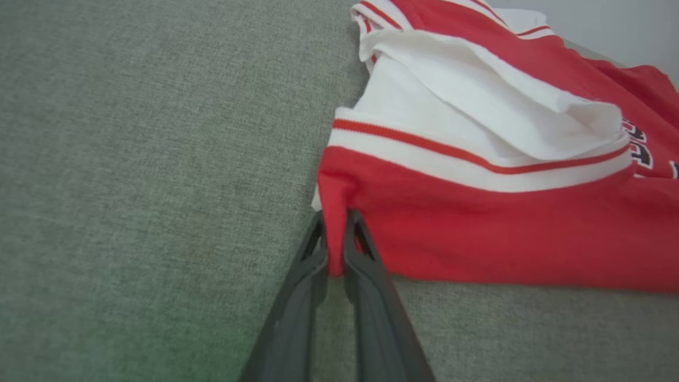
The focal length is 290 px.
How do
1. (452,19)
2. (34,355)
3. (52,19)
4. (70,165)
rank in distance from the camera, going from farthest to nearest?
(452,19), (52,19), (70,165), (34,355)

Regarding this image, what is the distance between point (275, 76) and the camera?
0.470 ft

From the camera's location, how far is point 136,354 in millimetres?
79

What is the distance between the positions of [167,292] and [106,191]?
43 mm

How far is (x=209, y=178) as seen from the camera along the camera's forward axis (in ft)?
0.353

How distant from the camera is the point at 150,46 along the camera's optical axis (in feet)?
0.441

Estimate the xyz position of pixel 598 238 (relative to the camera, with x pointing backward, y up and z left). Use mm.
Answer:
(-134, -23, -125)

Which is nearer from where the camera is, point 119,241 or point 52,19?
point 119,241

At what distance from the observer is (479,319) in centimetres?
11.0

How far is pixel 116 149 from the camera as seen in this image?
104 mm

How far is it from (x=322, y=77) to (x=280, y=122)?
40 millimetres

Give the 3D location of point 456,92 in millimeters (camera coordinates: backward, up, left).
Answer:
(-140, 47, -55)

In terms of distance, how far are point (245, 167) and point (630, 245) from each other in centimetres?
18.2

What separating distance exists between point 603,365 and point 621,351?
1.3cm

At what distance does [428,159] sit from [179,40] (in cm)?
13.2

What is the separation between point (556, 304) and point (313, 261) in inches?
4.49

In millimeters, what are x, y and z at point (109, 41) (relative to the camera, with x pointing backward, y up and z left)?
(-130, 70, 108)

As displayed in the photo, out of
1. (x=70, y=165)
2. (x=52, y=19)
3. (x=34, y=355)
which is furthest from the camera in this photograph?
(x=52, y=19)

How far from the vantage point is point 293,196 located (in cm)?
11.3

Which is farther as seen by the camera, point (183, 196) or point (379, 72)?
point (379, 72)

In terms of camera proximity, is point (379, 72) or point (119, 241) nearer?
point (119, 241)

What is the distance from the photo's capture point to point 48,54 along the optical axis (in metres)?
0.118

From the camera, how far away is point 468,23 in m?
0.217
